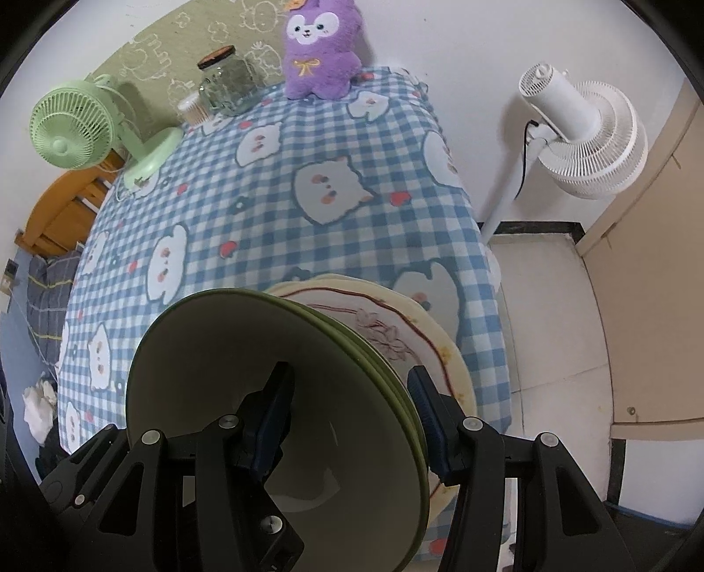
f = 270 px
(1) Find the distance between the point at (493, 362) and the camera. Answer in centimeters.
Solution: Somewhere near 19.9 centimeters.
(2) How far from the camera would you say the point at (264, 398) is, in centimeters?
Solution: Around 8.9 centimeters.
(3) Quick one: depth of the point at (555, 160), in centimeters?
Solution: I'd estimate 36.8 centimeters.
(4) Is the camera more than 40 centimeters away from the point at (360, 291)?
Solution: No
